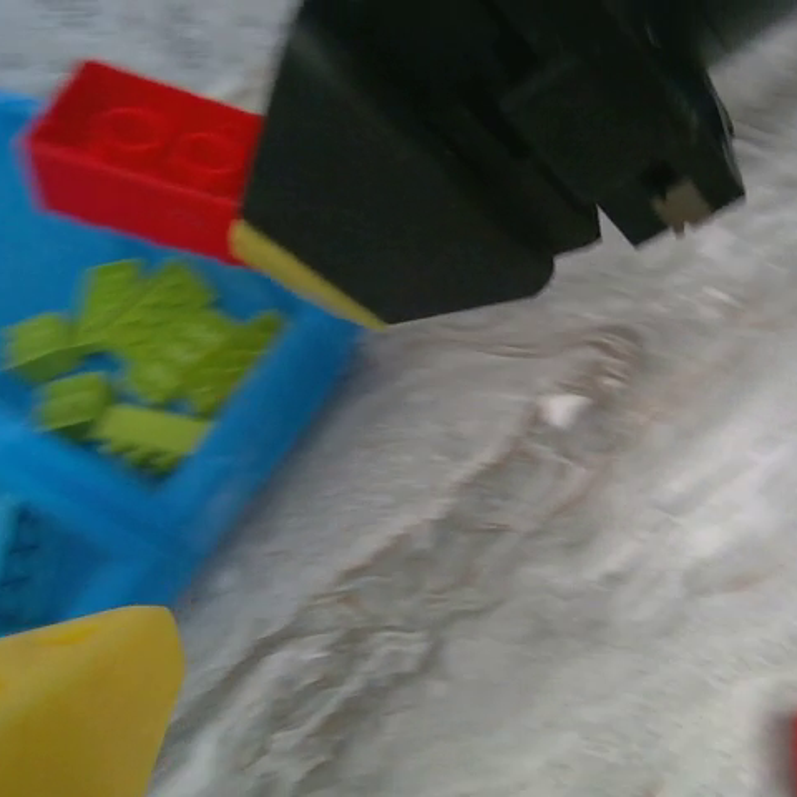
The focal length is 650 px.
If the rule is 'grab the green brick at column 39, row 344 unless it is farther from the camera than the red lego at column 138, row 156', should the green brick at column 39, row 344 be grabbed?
No
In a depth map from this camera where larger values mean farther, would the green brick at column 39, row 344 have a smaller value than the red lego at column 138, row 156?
No
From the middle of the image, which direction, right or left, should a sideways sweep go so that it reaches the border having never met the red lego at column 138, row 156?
Right
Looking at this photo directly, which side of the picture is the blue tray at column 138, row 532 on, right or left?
Left
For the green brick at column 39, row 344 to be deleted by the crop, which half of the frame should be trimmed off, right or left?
Left
